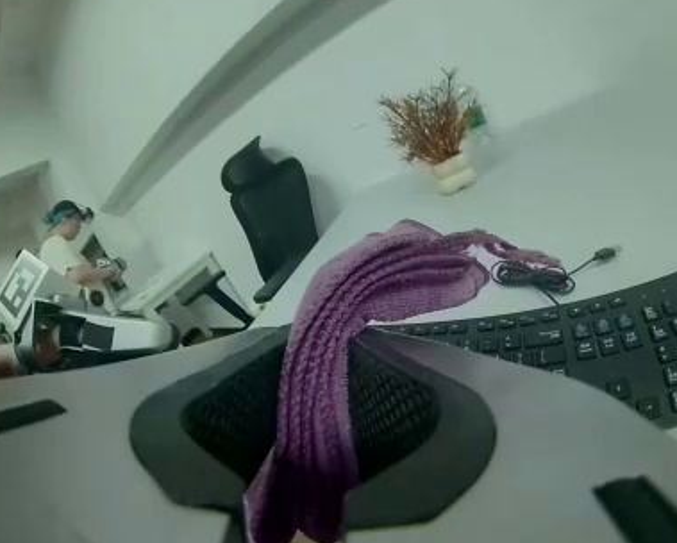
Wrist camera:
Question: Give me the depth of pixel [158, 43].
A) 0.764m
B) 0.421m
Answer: A

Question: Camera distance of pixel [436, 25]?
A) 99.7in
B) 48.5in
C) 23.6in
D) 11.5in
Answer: C

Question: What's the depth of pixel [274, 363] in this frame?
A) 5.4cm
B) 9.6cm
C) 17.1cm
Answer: B

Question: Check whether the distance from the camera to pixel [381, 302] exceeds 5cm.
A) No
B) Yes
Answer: B

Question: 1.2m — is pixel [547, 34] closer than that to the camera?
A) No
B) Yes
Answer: B

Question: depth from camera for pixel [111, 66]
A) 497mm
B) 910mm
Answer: B

